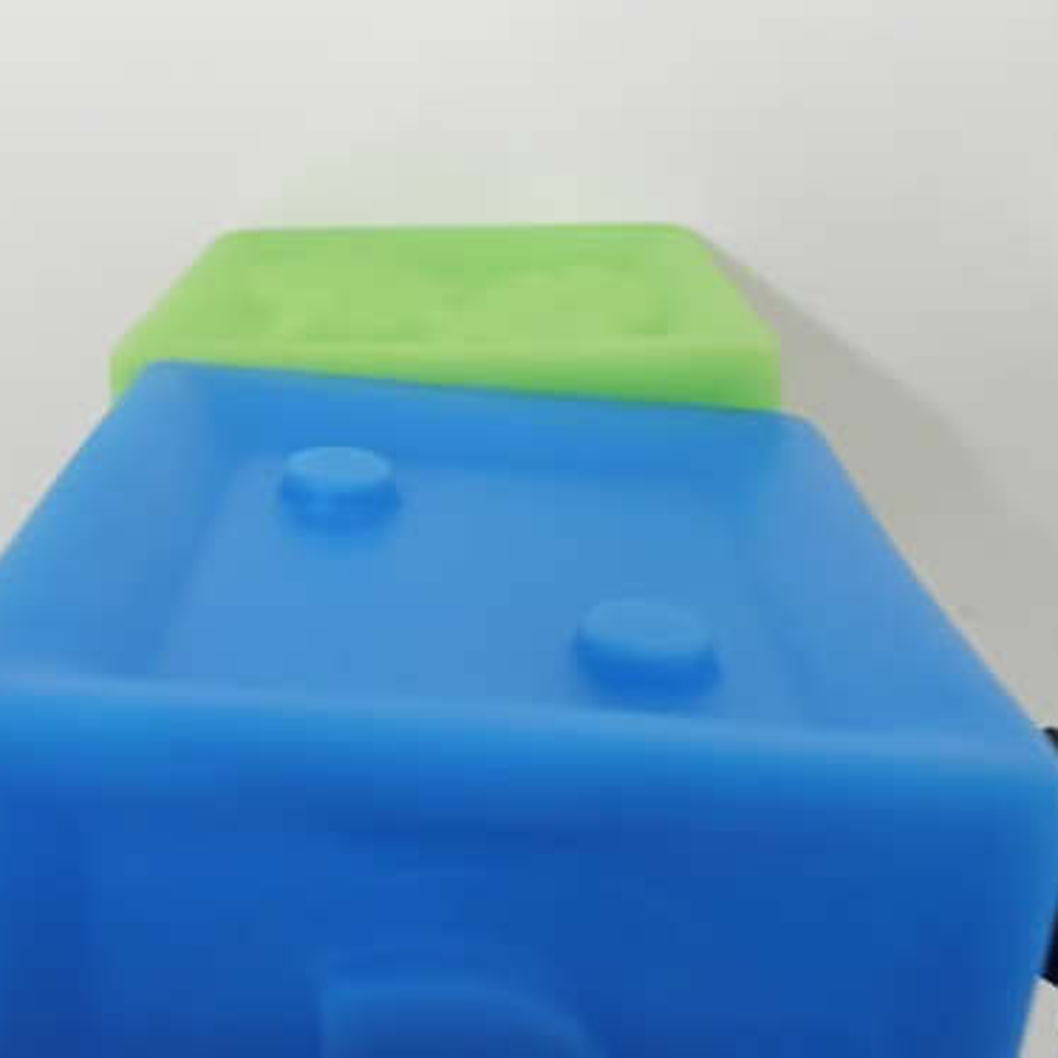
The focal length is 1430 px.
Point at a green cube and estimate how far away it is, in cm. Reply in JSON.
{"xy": [606, 309], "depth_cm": 12.5}
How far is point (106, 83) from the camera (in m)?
0.15
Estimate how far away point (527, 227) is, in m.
0.16
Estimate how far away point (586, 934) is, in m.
0.07
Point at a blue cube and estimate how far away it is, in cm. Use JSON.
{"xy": [371, 719], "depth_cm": 6.6}
